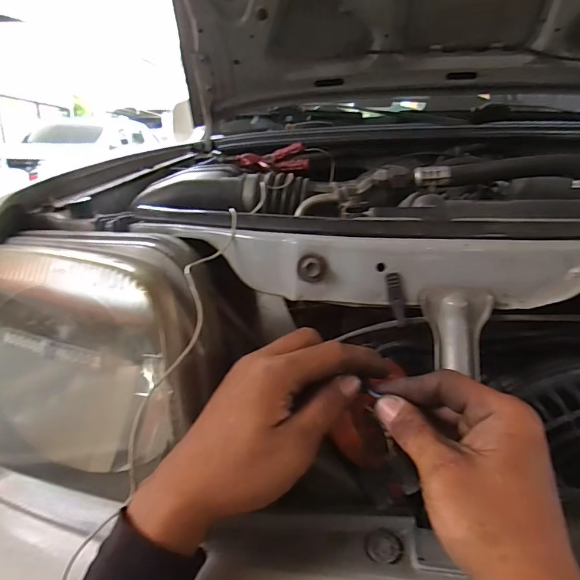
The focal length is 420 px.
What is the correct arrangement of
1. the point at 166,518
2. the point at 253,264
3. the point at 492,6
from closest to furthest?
the point at 166,518, the point at 253,264, the point at 492,6

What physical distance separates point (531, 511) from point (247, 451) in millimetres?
144

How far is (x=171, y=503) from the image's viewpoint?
0.239 m

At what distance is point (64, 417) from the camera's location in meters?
0.398

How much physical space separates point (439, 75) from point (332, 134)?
28.1cm

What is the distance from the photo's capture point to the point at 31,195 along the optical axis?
0.445 metres

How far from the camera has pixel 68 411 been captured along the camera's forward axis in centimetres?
40.0

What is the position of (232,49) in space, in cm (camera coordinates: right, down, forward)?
(-12.8, -53.7, 92.3)

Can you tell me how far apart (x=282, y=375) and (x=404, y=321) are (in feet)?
0.380

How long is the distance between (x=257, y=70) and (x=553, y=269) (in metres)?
0.858

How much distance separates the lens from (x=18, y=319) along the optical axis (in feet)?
1.310

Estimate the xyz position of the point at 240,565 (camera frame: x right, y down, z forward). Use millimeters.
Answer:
(-37, 206, 326)

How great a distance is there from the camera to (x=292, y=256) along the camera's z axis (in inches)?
12.90

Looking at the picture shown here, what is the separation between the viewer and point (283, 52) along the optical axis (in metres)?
0.942

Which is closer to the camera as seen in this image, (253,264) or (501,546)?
(501,546)

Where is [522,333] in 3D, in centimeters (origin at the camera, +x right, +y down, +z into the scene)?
(20.2, 3.7, 36.2)

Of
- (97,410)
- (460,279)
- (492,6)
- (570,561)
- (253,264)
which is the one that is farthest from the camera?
(492,6)

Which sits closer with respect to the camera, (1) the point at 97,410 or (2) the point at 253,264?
(2) the point at 253,264

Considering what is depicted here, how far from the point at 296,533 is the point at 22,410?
0.841ft

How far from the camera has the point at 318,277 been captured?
32.3 cm

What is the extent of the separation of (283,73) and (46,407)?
2.889 feet

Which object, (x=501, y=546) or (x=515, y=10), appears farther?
(x=515, y=10)

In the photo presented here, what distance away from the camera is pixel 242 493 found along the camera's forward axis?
0.784 feet
